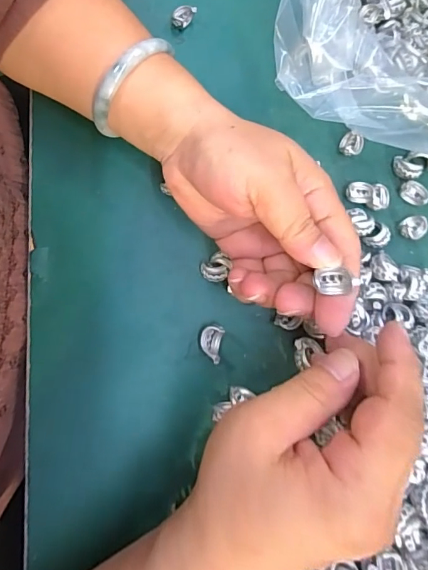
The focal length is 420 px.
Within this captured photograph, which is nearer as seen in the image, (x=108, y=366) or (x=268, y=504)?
(x=268, y=504)

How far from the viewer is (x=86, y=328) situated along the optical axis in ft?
0.905

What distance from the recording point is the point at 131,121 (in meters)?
0.219

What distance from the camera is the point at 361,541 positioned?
193 millimetres

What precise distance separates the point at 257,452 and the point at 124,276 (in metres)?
0.125

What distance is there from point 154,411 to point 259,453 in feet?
0.319

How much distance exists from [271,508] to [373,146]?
0.224m

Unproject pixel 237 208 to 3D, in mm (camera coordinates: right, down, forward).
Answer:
(10, -41, 207)

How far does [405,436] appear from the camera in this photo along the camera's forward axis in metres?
0.199

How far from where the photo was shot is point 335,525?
0.634ft

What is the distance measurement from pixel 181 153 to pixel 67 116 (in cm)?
10.5

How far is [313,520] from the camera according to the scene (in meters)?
0.195

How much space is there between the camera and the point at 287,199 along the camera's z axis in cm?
20.1

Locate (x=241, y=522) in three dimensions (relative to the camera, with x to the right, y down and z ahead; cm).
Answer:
(0.7, 8.2, 20.4)

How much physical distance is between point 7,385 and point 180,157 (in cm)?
17.5

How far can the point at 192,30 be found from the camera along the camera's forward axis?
10.88 inches

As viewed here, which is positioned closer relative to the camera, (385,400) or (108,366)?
(385,400)

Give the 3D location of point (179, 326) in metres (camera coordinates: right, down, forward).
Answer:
(-0.025, 0.018, 0.287)

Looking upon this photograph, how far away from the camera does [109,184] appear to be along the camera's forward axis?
10.78 inches

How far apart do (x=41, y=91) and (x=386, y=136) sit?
0.219 metres
